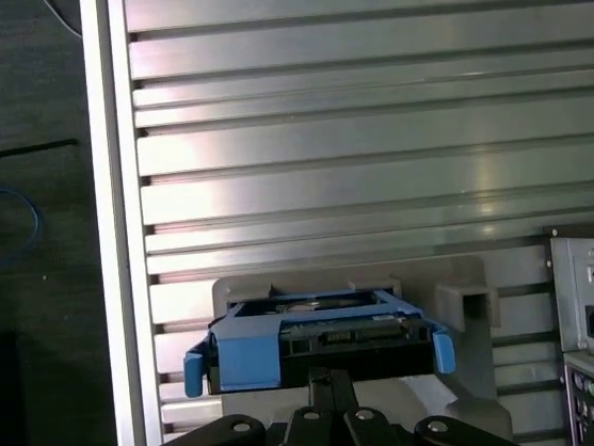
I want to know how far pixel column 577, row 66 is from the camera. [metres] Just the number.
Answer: 0.346
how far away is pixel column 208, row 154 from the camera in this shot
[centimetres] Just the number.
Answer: 34.3
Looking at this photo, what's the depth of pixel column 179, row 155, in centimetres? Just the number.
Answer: 34.3
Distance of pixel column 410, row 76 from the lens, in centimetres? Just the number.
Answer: 34.4
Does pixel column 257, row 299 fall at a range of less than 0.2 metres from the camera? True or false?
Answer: false
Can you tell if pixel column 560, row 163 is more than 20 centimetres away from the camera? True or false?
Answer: true
